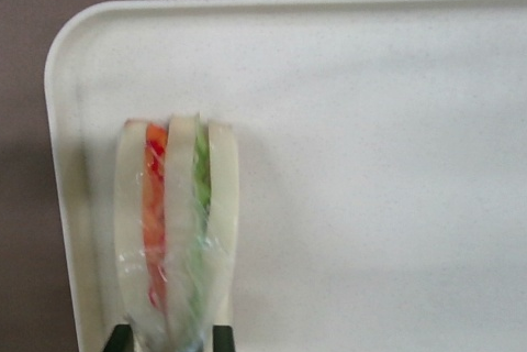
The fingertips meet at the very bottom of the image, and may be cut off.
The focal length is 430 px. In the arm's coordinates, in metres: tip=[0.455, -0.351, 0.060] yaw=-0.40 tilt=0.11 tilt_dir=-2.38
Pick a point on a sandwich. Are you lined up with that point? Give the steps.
Sandwich: pixel (176, 228)
Spot straight below the gripper: (174, 348)
Offset right in the image ≈ 0.002 m
Offset up in the image ≈ 0.049 m
Image right, in the arm's axes = (cos(yaw), sin(yaw)) = (cos(-0.40), sin(-0.40)) = (0.921, -0.389)
Image up, in the arm's axes = (-sin(yaw), cos(yaw)) = (0.389, 0.921)
Move = offset right * image right + offset up * image up = 0.002 * (0.921, -0.389) + 0.049 * (0.389, 0.921) = (0.021, 0.044) m
Target = tip + move = (0.455, -0.351) + (0.021, 0.044) = (0.476, -0.307) m
Distance to move = sqrt(0.021^2 + 0.044^2) = 0.049 m
Lined up (within 0.02 m)? 0.049 >= 0.02, so no
